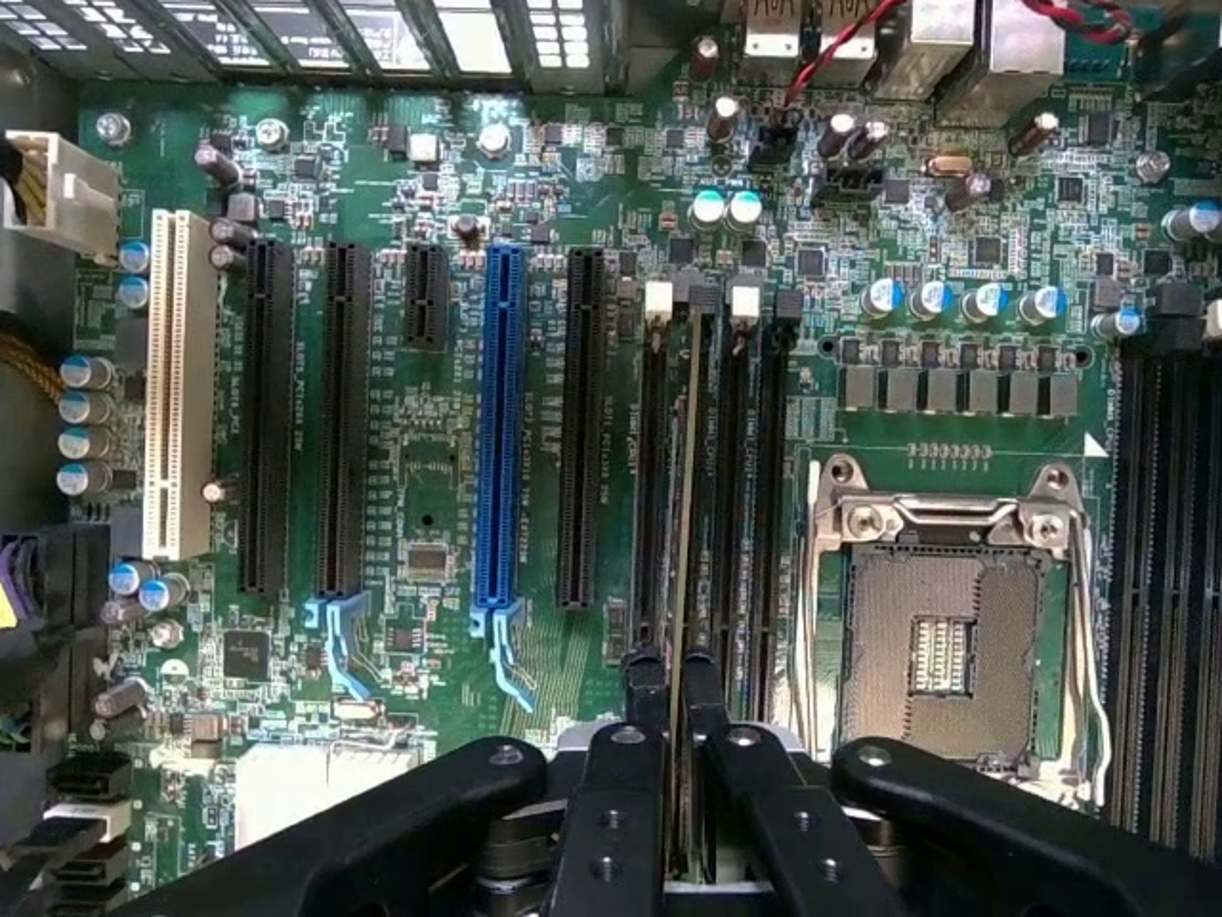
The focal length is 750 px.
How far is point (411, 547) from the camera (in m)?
0.196
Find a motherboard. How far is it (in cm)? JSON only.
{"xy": [430, 459], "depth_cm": 19.6}
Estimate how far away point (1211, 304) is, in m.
0.177
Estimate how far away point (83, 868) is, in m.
0.191
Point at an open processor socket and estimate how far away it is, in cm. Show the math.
Pixel: (936, 642)
Endpoints: (796, 624), (1092, 635)
Apparent size = √((1092 - 796)² + (635 - 624)²) = 296 px
Actual size ≈ 7.5 cm
Depth = focal length × actual size / apparent size = 750 × 7.5 / 296 = 19.0 cm
